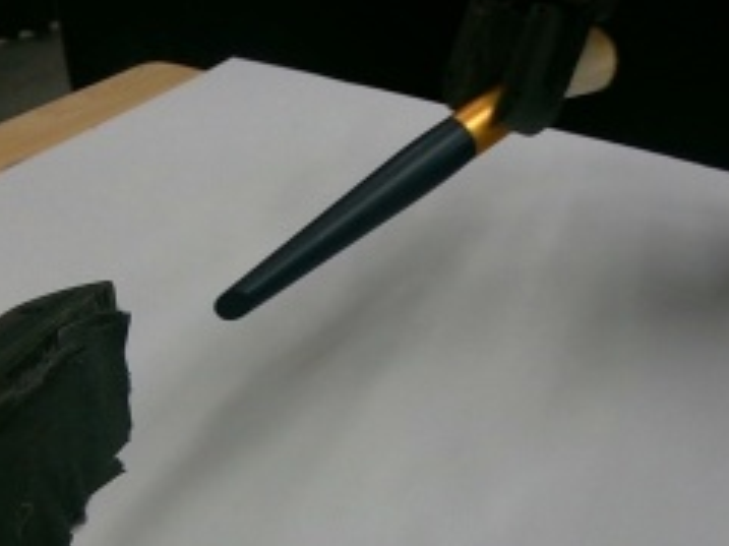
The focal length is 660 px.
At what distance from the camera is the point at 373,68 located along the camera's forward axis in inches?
42.40

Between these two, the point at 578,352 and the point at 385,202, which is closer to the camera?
the point at 385,202

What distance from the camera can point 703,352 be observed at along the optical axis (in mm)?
352

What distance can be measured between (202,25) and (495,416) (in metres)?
1.168

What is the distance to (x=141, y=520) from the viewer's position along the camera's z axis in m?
0.249

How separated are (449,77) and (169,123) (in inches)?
13.77

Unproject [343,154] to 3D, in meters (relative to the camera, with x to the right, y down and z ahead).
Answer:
(-0.016, -0.091, 0.513)

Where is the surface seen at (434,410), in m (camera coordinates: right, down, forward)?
(0.033, 0.064, 0.305)

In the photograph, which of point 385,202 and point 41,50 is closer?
point 385,202

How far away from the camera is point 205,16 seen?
4.140 feet

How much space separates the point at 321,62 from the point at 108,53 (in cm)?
57.4

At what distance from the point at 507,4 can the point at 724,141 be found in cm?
70.3

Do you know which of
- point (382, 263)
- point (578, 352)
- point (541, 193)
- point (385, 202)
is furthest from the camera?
point (541, 193)

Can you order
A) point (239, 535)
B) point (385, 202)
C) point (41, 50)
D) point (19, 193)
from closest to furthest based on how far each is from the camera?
point (385, 202) < point (239, 535) < point (19, 193) < point (41, 50)

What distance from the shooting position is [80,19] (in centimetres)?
143.1

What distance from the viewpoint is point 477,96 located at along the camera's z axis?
9.11 inches

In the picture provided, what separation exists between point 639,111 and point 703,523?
681mm

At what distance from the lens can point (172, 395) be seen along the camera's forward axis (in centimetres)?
30.1

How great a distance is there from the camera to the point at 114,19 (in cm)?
138.8

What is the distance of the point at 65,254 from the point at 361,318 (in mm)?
175

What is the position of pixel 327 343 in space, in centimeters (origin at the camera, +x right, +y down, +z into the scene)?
(-1.8, 3.6, 33.8)

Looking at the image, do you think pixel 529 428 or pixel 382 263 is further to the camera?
pixel 382 263

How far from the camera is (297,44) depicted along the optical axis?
3.791ft
